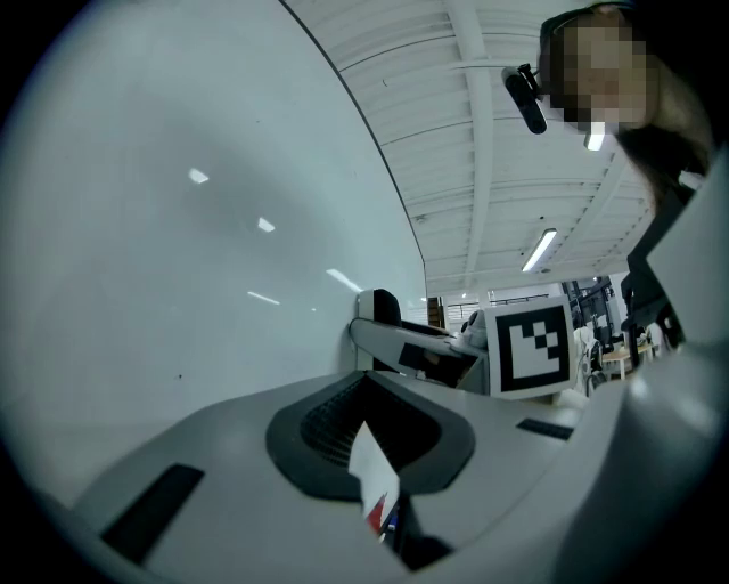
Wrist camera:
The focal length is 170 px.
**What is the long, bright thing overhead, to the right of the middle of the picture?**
It is a ceiling light.

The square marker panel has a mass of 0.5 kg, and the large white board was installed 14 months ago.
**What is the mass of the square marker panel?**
The square marker panel has a mass of 0.5 kg.

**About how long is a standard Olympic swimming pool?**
A standard Olympic swimming pool is 50 metres long.

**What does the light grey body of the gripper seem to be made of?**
Plastic

**Under 38 cm from the camera, the point at pixel (379, 307)?**
yep

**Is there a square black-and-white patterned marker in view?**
Yes, there is.

**Kindly provide the distance between the point at (513, 212) and the point at (271, 280).**
267 cm

